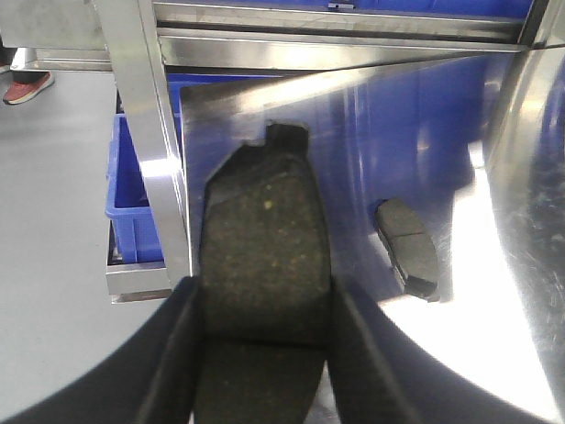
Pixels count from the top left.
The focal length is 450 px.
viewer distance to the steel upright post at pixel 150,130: 636mm.
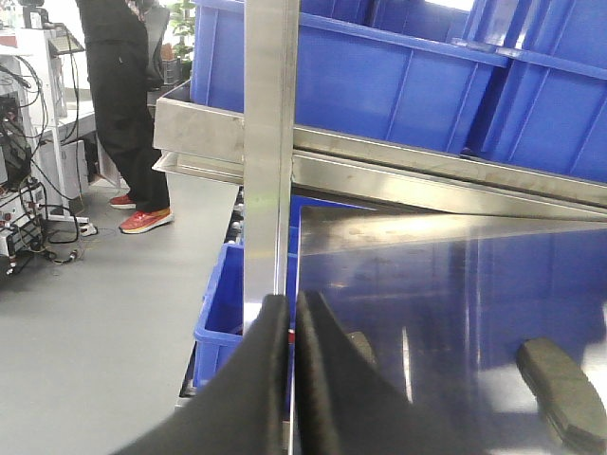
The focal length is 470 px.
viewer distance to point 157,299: 1896mm.
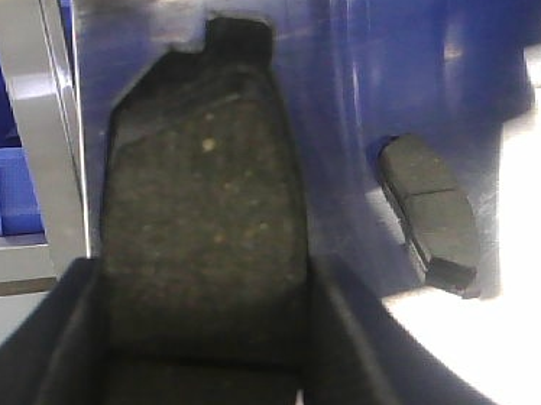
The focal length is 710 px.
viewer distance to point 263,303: 111mm.
